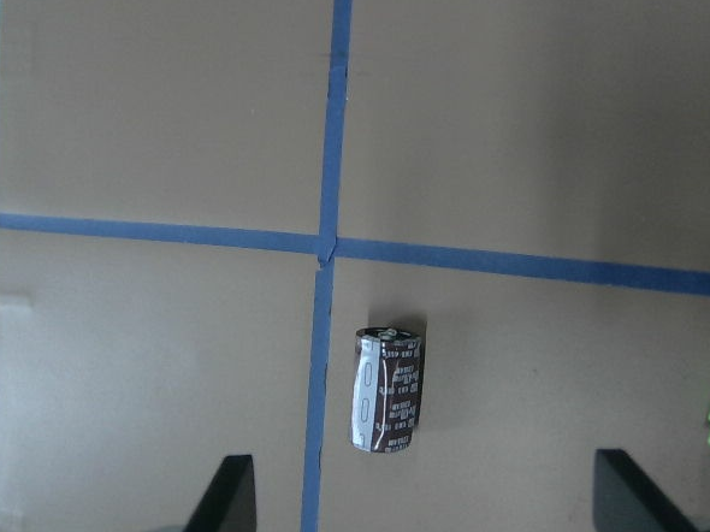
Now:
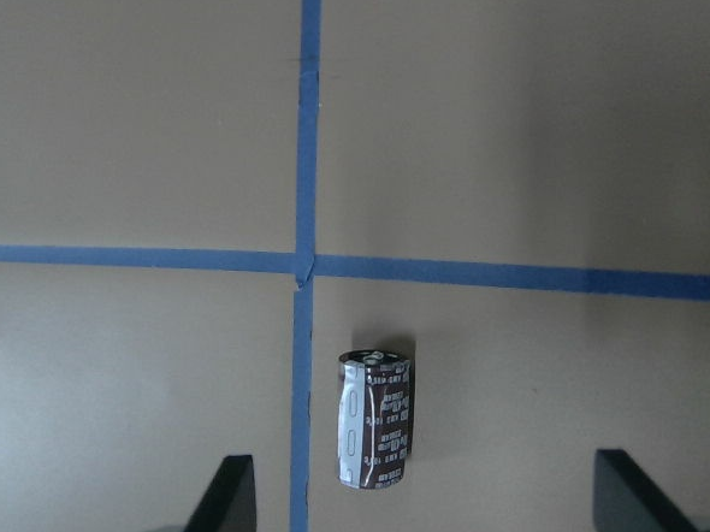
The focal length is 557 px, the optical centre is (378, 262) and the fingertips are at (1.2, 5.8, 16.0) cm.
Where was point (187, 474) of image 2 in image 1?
[209, 435]
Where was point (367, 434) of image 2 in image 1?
[380, 402]
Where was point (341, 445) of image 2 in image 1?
[355, 412]
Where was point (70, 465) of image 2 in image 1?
[100, 423]
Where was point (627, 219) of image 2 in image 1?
[632, 217]
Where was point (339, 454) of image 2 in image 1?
[353, 420]
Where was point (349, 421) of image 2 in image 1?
[364, 390]
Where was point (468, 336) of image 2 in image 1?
[477, 318]
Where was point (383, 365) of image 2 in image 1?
[396, 340]
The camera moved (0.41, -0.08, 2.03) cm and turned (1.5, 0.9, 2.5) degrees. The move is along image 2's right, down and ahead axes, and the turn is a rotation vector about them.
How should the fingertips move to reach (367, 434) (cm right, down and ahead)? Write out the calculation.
In image 1: (380, 402)
Lens distortion: small, but the point shifts too little to triangulate reliably
Depth by eye ~ 22.1 cm
Right of the camera = (x - centre x) * depth / focal length = (367 - 378) * 22.1 / 557 = -0.4 cm
Down from the camera = (y - centre y) * depth / focal length = (434 - 262) * 22.1 / 557 = 6.8 cm
From the fingertips = (right, down, depth) - fingertips = (-0.4, 6.8, 22.1) - (1.2, 5.8, 16.0) = (-1.6, 1.0, 6.1) cm
Is that point where the fingertips would close? no
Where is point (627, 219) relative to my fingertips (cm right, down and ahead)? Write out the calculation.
In image 1: (632, 217)
Lens distortion: small
Corrected for the turn = (632, 217) rotated by (-1.5, -0.9, -2.5) degrees = (619, 221)
Disparity in x = 619 - 627 = -8 px, too small to triangulate
Depth by eye ~ 21.5 cm
Right of the camera = (x - centre x) * depth / focal length = (627 - 378) * 21.5 / 557 = 9.6 cm
Down from the camera = (y - centre y) * depth / focal length = (219 - 262) * 21.5 / 557 = -1.7 cm
From the fingertips = (right, down, depth) - fingertips = (9.6, -1.7, 21.5) - (1.2, 5.8, 16.0) = (8.4, -7.5, 5.5) cm
Is that point where the fingertips would close? no
